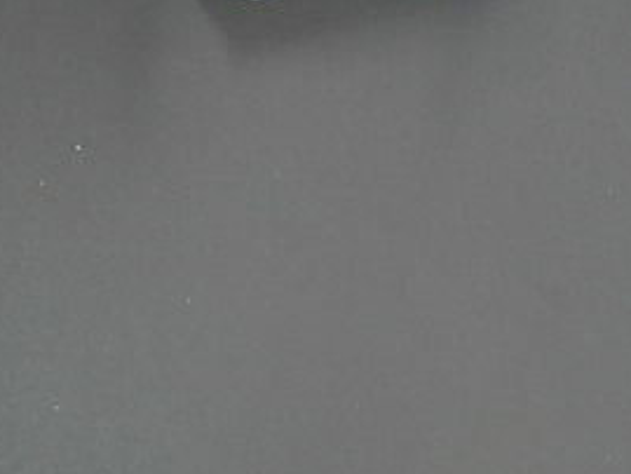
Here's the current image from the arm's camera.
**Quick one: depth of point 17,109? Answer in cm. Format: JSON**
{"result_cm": 33.9}

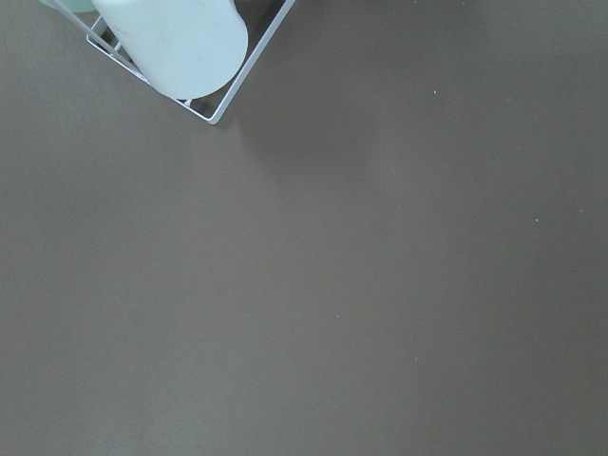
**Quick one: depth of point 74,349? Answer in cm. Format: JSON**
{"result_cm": 38.6}

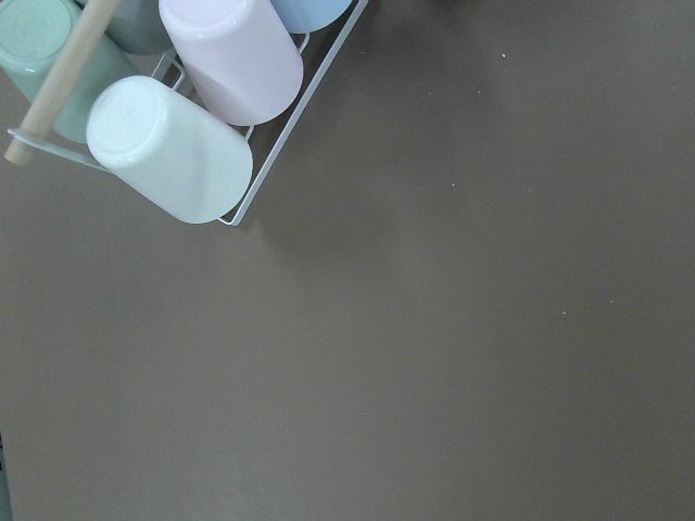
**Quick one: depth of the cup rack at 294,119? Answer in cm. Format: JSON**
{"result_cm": 42.9}

